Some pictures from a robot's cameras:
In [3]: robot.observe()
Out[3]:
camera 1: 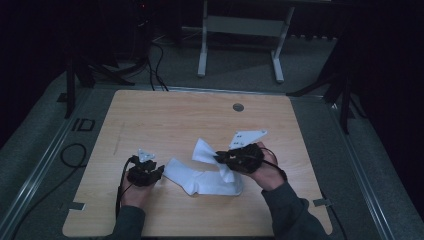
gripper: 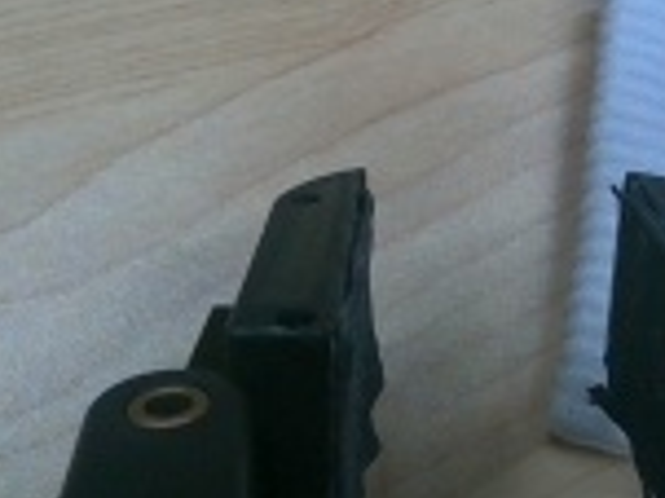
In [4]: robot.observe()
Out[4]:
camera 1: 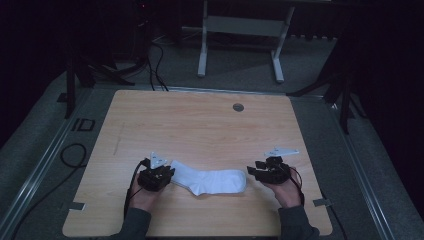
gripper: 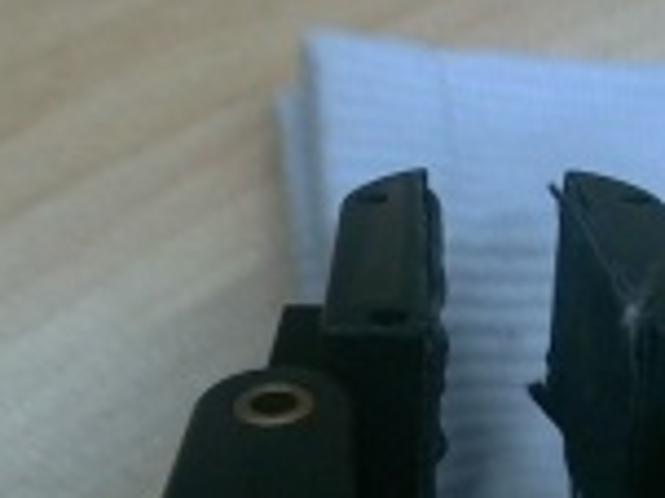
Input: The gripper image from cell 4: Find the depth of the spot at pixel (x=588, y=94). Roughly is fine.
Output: Approximately 15 centimetres.
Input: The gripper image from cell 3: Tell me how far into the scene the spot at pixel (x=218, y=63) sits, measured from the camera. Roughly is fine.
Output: Close to 14 centimetres.
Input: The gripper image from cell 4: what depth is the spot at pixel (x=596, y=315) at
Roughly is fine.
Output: It's 8 centimetres away.
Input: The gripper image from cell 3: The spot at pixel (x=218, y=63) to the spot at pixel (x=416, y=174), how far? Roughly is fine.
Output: They're about 3 centimetres apart.
